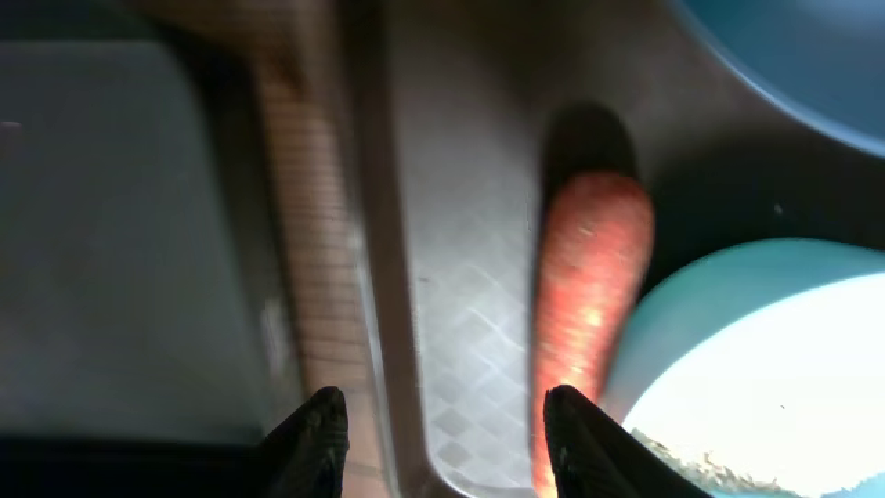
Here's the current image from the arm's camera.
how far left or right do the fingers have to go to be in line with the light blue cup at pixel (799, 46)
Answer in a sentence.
In the left-right direction, the light blue cup at pixel (799, 46) is displaced from the claw by 94 mm to the right.

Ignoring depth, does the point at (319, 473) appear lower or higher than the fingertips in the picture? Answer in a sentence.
The point at (319, 473) is lower in the picture.

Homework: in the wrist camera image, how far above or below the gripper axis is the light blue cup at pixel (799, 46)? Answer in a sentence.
The vertical component of the light blue cup at pixel (799, 46)'s offset from the gripper axis, in the wrist image, is 69 mm up.

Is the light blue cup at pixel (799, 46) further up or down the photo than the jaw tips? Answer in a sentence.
The light blue cup at pixel (799, 46) is further up in the photo.

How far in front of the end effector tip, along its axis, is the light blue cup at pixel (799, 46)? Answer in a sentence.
The forward distance from the fingertips along the gripper's pointing direction to the light blue cup at pixel (799, 46) is 59 mm.

